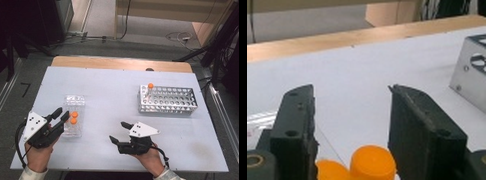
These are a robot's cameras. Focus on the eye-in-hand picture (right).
Q1. closer one? pixel (x=289, y=31) / pixel (x=353, y=0)
1: pixel (x=289, y=31)
2: pixel (x=353, y=0)
A1. 2

Q2. closer one? pixel (x=255, y=127) / pixel (x=272, y=86)
1: pixel (x=255, y=127)
2: pixel (x=272, y=86)
A2. 1

Q3. If I'm looking through this camera, how far away is pixel (x=342, y=93)?
1: 41 centimetres
2: 83 centimetres
3: 168 centimetres
A3. 1

